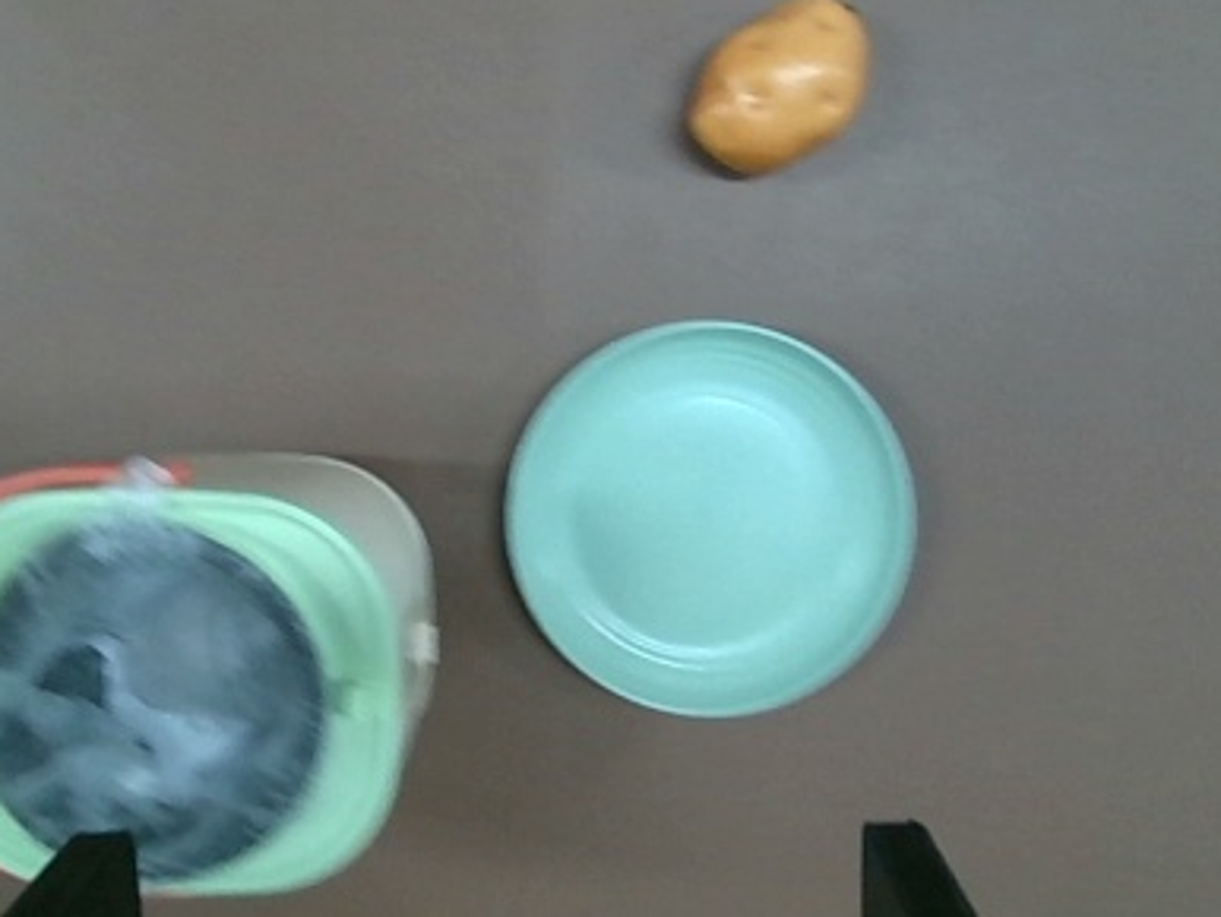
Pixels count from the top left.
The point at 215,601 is 18.3 cm above the table.
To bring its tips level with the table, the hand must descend 47.6 cm.
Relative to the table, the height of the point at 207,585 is 18.3 cm.
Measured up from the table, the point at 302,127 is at 0.0 cm.
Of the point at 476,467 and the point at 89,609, the point at 476,467 is lower.
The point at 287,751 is 18.4 cm above the table.
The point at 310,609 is 18.0 cm above the table.
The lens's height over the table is 62.5 cm.
